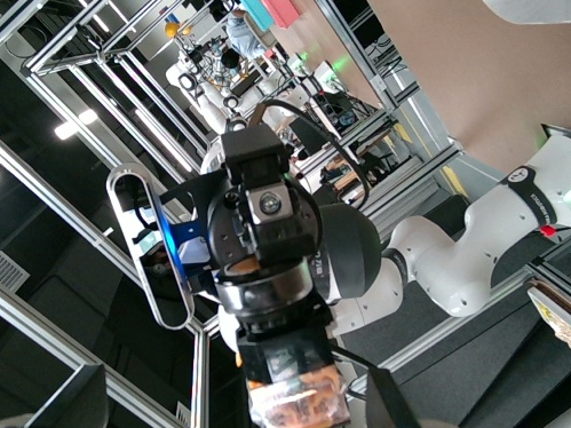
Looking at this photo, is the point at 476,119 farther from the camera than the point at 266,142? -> Yes
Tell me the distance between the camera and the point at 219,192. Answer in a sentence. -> In camera coordinates, the point at 219,192 has a depth of 28.3 centimeters.
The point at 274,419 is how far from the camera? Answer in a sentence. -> In camera coordinates, the point at 274,419 has a depth of 20.8 centimeters.
